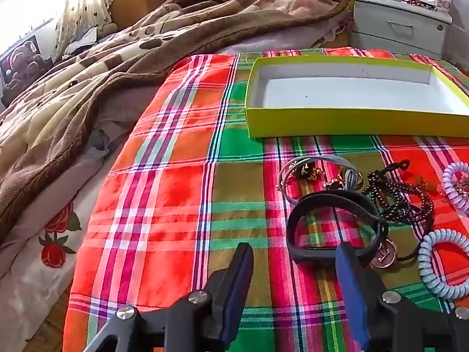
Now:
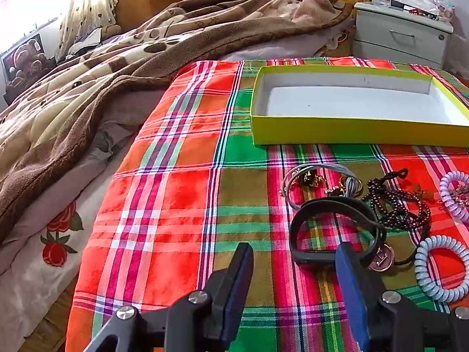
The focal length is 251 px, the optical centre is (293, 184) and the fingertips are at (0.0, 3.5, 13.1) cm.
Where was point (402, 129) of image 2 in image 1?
[403, 119]
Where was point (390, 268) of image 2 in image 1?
[393, 265]
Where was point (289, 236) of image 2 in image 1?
[287, 232]
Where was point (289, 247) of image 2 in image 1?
[287, 244]
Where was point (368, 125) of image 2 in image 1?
[369, 116]
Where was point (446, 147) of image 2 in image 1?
[448, 137]
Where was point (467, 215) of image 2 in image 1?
out of view
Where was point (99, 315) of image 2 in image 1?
[94, 317]
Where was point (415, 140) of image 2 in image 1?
[416, 130]
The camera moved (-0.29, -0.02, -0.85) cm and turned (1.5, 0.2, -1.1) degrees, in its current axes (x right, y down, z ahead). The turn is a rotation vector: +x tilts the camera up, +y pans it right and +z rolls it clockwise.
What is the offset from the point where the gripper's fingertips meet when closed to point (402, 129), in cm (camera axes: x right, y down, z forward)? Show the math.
Match in image 1: (403, 119)
Lens distortion: too large to triangulate
Estimated depth ≈ 24.5 cm
Right of the camera ≈ 11.6 cm
Down from the camera ≈ -5.8 cm
From the fingertips = (right, down, depth) - fingertips = (11.6, -5.8, 24.5) - (0.0, 3.5, 13.1) = (11.6, -9.3, 11.4) cm
Is that point where the fingertips would close? no
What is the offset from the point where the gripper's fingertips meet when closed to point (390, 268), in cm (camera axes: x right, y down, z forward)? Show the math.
Match in image 1: (393, 265)
Lens distortion: too large to triangulate
Estimated depth ≈ 16.3 cm
Right of the camera ≈ 7.0 cm
Down from the camera ≈ 6.1 cm
From the fingertips = (right, down, depth) - fingertips = (7.0, 6.1, 16.3) - (0.0, 3.5, 13.1) = (7.0, 2.6, 3.2) cm
Is that point where the fingertips would close? no
